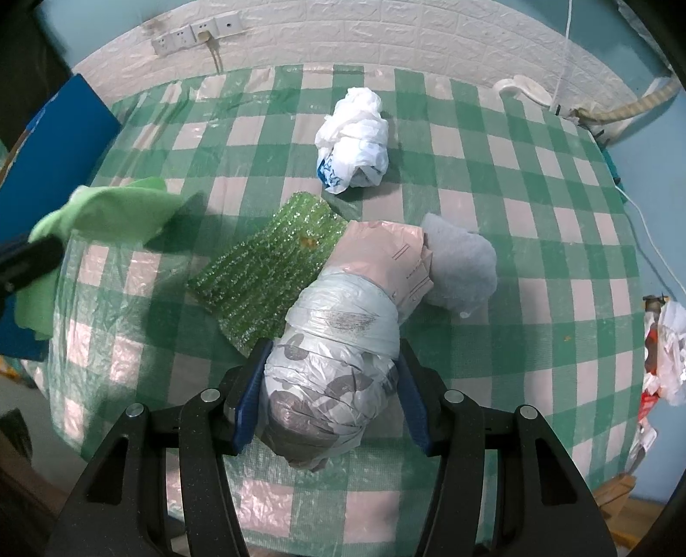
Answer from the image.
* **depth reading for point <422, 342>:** 15.8 cm
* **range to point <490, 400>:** 14.3 cm
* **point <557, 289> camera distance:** 16.3 cm
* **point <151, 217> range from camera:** 14.4 cm
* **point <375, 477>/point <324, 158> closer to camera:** Point <375, 477>
